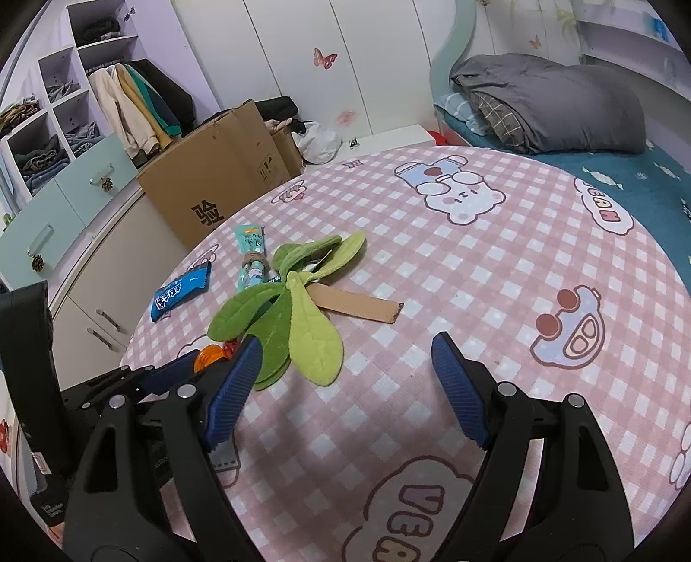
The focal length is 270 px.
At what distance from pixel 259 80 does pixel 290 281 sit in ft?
4.638

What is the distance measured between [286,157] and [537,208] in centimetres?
113.5

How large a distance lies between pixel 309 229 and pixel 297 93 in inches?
50.34

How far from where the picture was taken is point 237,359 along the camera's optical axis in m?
0.091

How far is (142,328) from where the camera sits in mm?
249

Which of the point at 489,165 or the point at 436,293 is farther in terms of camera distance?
the point at 489,165

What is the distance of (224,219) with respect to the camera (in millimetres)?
886

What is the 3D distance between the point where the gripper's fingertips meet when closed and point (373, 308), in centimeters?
4.8

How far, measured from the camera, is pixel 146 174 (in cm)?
71.8

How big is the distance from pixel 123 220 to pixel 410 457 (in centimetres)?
104.0

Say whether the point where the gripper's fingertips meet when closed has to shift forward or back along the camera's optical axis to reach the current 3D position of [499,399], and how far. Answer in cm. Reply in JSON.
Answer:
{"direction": "back", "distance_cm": 6.3}

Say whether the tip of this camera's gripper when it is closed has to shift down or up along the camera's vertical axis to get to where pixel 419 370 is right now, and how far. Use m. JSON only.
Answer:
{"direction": "down", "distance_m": 0.021}

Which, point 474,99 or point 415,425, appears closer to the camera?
point 415,425

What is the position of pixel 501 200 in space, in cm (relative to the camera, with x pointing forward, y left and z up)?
(20.7, -14.0, 5.9)

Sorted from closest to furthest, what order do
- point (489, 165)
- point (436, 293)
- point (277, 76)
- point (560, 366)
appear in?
point (560, 366) → point (436, 293) → point (489, 165) → point (277, 76)

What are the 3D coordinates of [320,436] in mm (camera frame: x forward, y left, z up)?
(125, 14, -94)

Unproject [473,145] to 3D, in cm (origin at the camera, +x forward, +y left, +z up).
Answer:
(90.6, -50.9, 48.1)

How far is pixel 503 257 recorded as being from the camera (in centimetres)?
16.7

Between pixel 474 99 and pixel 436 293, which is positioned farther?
pixel 474 99

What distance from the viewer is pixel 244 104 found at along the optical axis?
795mm

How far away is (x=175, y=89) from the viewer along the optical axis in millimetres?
916

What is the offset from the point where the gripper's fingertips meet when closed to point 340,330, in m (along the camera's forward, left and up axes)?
(0.043, 0.005, -0.006)

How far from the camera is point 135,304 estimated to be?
69.9 cm

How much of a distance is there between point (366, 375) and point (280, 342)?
0.200 ft

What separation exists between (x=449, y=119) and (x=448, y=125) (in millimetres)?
31

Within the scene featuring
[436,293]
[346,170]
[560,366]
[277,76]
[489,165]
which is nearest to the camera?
[560,366]

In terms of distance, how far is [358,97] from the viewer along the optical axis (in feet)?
3.941
